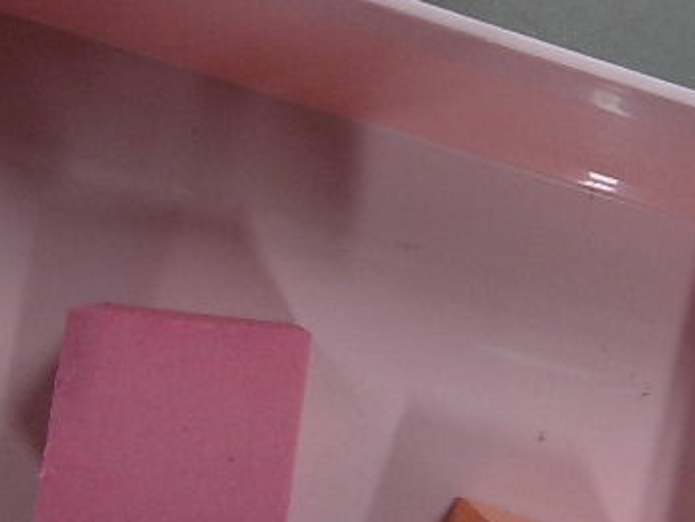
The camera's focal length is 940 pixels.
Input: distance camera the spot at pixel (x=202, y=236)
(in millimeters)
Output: 305 millimetres.
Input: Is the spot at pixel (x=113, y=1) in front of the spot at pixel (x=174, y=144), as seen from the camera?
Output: Yes.
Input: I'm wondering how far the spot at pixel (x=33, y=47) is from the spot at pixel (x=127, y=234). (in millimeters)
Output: 67 millimetres.
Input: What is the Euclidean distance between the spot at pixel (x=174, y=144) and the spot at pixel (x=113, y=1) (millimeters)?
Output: 57 millimetres.
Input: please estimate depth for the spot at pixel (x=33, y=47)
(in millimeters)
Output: 301 millimetres.
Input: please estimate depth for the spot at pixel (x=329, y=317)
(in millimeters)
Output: 308 millimetres.
